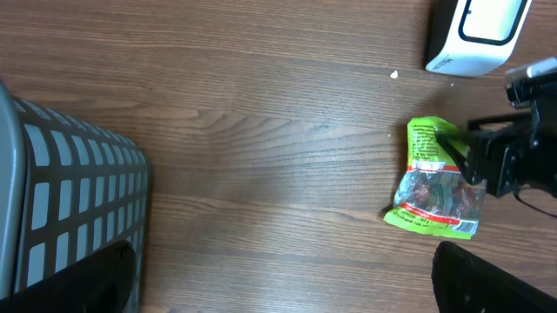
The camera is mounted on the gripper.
> The packet seen at (438, 201): left or right of the hand? Reply in plain English.
Measured against the claw, the packet seen at (438, 201) lies right.
